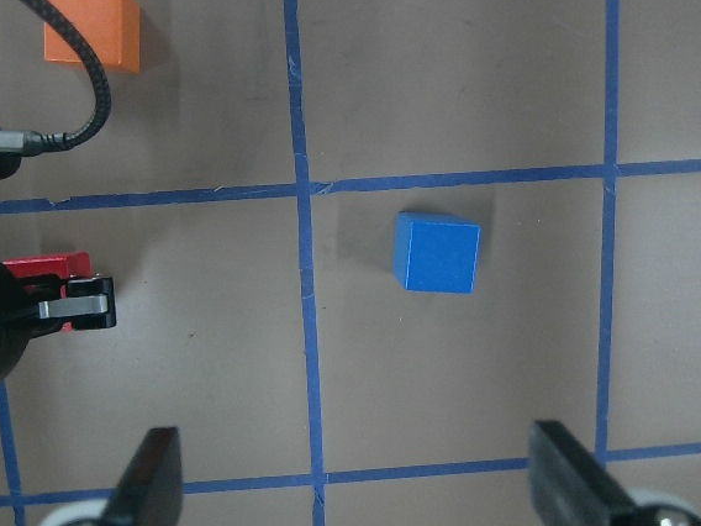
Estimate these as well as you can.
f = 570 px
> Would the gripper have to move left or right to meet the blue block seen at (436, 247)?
right
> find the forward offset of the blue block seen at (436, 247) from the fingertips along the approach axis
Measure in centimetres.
23.4
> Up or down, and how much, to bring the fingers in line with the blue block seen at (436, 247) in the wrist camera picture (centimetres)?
up 2.4
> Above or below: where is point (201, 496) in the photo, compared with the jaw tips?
below
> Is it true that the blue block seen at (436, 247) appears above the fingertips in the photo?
yes
